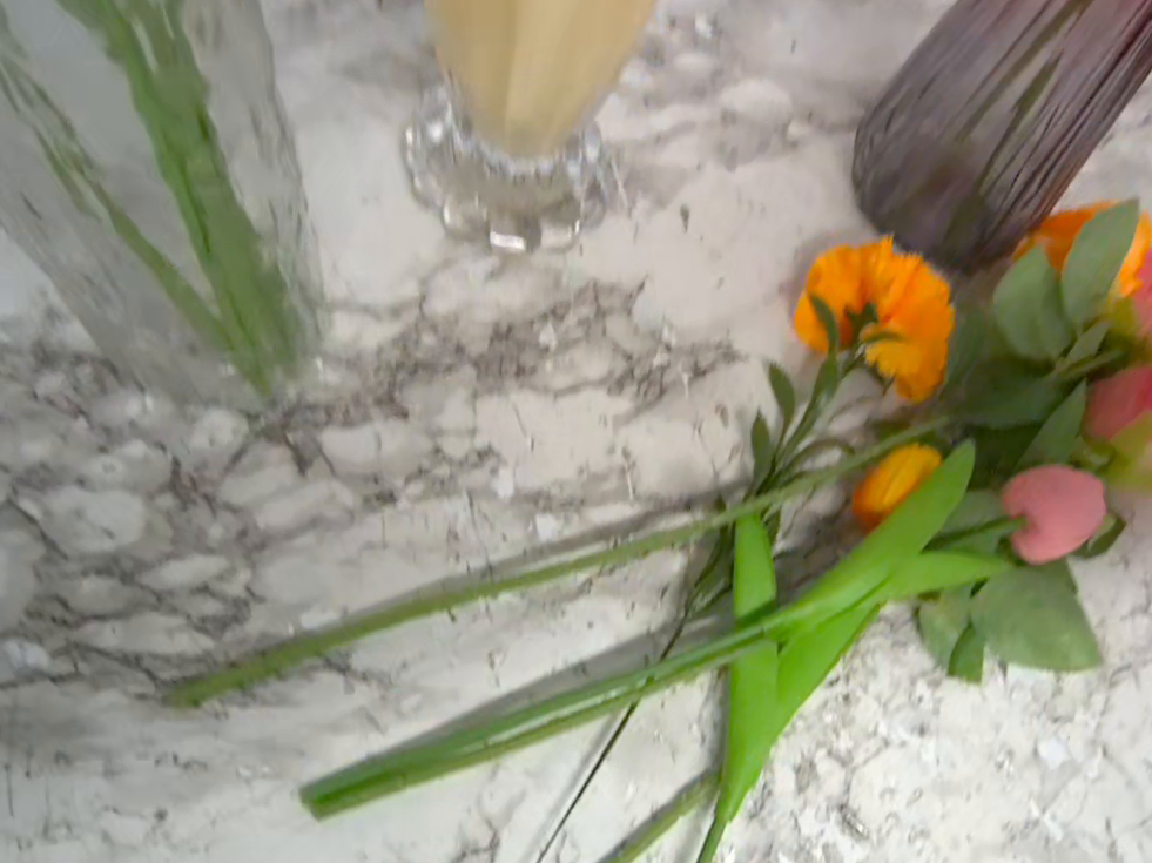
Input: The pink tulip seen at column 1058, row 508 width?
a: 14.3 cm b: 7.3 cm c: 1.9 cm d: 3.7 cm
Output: d
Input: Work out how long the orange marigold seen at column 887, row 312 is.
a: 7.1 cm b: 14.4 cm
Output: a
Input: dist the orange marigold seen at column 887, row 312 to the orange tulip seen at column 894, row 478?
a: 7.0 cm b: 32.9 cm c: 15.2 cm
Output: a
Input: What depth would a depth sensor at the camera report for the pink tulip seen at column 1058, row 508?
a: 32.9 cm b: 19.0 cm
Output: a
